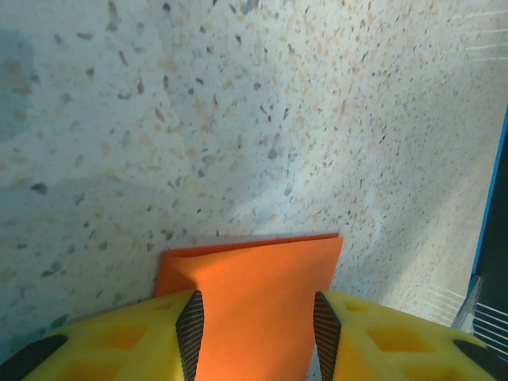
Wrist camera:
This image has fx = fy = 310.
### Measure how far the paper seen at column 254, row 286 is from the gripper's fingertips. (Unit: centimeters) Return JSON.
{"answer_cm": 2.0}

